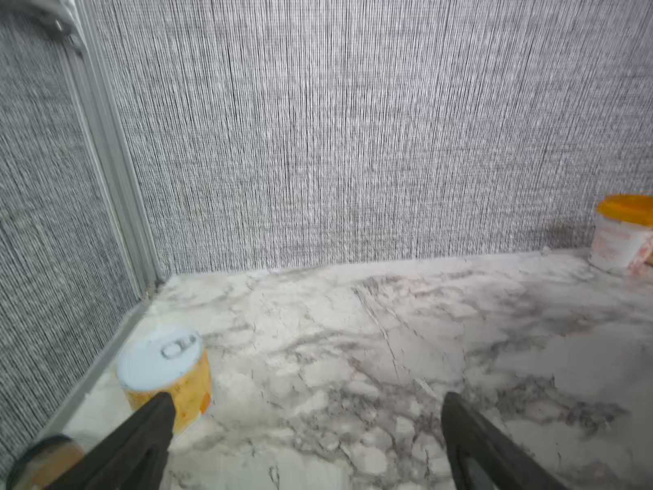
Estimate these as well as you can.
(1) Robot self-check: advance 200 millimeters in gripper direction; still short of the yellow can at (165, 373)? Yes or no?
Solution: No.
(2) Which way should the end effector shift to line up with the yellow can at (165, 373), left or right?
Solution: left
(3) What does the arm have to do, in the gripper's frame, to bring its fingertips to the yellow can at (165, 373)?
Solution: Left: 118 millimeters, then down: 108 millimeters, then forward: 104 millimeters.
